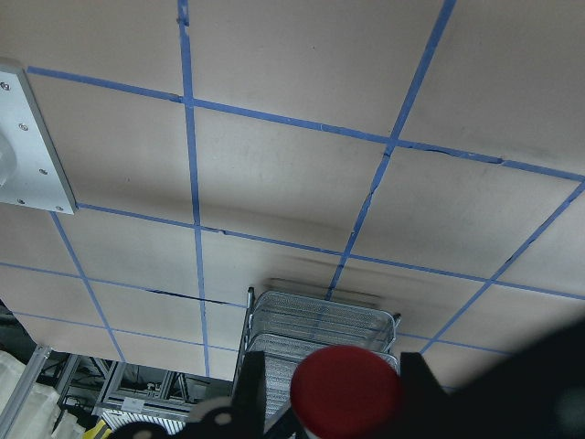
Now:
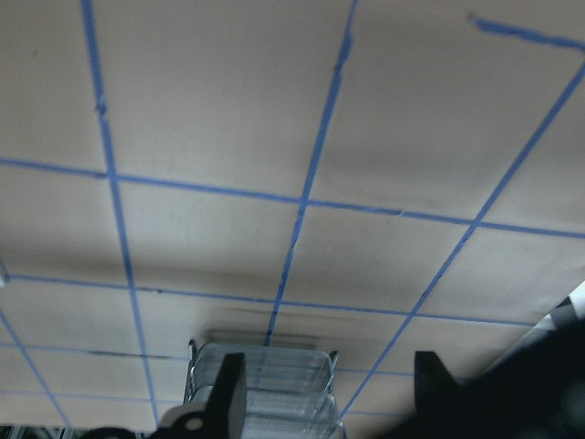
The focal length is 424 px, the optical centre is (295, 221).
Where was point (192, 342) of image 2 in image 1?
[251, 289]
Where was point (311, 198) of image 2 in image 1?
[401, 137]
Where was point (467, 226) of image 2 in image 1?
[578, 183]
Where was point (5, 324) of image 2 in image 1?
[71, 255]
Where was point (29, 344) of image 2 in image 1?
[93, 277]
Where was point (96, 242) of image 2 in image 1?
[166, 175]
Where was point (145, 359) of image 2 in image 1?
[203, 303]
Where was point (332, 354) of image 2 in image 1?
[395, 316]
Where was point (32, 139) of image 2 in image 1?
[109, 54]
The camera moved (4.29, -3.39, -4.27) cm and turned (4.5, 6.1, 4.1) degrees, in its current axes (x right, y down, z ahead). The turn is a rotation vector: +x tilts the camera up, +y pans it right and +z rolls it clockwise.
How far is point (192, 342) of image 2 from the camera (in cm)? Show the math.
In image 1: (251, 289)
Lens distortion: small
With the camera's turn undone = (251, 289) rotated by (-4.5, -6.1, -4.1) degrees = (210, 330)
Parallax in x = 210 - 192 = 18 px
Pixels from centre = 210 - 295 = -85 px
Depth = (focal length * move right - pixels from centre * move ahead) / parallax = (424 * 4.29 - (-85) * (-4.27)) / 18 = (1818.96 - 362.95) / 18 = 1456.01 / 18 = 80.9 cm
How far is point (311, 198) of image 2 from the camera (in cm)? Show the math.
In image 1: (401, 137)
Lens distortion: small
With the camera's turn undone = (401, 137) rotated by (-4.5, -6.1, -4.1) degrees = (348, 167)
Parallax in x = 348 - 311 = 37 px
Pixels from centre = 348 - 295 = 53 px
Depth = (focal length * move right - pixels from centre * move ahead) / parallax = (424 * 4.29 - 53 * (-4.27)) / 37 = (1818.96 - (-226.31)) / 37 = 2045.27 / 37 = 55.3 cm
